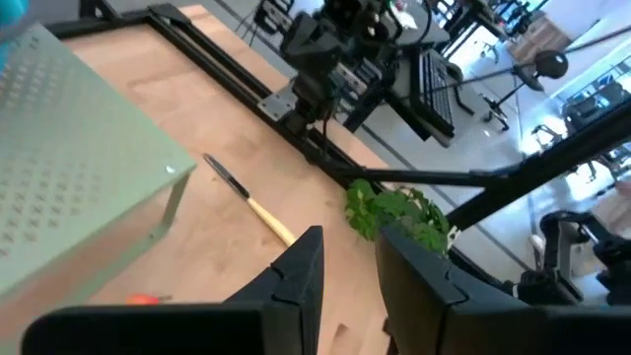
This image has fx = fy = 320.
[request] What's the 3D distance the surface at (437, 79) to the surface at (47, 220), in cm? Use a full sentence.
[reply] The surface at (437, 79) and the surface at (47, 220) are 106.8cm apart.
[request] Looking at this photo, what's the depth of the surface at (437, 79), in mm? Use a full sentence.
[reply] The surface at (437, 79) sits 1044mm from the camera.
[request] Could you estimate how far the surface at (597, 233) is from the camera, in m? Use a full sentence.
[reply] In camera coordinates, the surface at (597, 233) has a depth of 0.706m.
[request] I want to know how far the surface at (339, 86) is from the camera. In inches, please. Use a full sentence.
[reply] The surface at (339, 86) has a depth from the camera of 17.5in.
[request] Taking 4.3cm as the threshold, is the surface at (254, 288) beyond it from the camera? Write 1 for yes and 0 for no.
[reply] 1
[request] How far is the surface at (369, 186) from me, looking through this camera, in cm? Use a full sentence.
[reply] The depth of the surface at (369, 186) is 60.8cm.
